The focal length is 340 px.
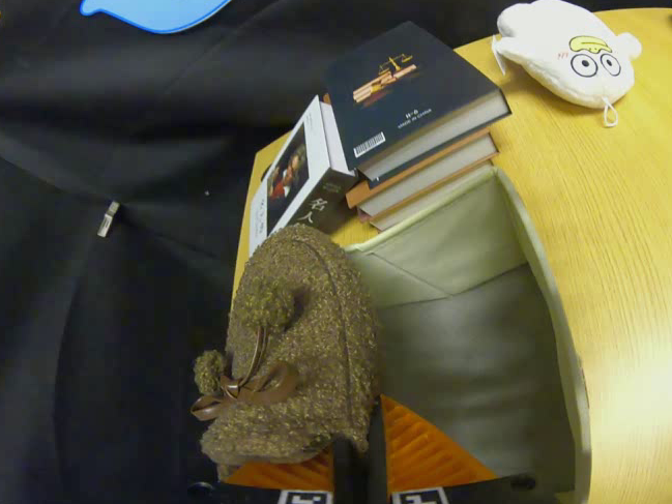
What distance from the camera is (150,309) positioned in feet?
2.748

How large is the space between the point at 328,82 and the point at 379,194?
0.237 meters

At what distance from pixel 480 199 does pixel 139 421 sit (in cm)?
94.8

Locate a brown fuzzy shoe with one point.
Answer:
[296,345]

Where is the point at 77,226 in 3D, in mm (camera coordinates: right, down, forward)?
(-728, -91, 746)

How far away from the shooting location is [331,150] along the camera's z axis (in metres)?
0.354

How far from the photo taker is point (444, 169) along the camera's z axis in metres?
0.325

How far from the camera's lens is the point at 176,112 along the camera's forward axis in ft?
2.154

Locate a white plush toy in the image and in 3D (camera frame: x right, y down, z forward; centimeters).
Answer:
[571, 60], at (24.1, -23.9, 23.7)

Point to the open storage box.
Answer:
[548, 293]

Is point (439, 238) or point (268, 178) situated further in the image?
point (268, 178)

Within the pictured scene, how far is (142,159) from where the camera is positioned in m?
0.756

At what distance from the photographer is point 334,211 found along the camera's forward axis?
1.294 feet

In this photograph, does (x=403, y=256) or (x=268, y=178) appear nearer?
(x=403, y=256)

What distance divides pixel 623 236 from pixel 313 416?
31.8 cm

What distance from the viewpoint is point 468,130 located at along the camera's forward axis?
28.7 centimetres

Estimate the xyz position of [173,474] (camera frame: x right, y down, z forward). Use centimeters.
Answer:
(-46.1, 67.9, 64.6)

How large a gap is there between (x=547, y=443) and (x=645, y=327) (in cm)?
14.7

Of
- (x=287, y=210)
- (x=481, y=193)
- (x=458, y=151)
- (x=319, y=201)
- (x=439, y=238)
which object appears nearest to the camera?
(x=481, y=193)

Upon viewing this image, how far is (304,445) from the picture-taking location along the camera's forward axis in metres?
0.094
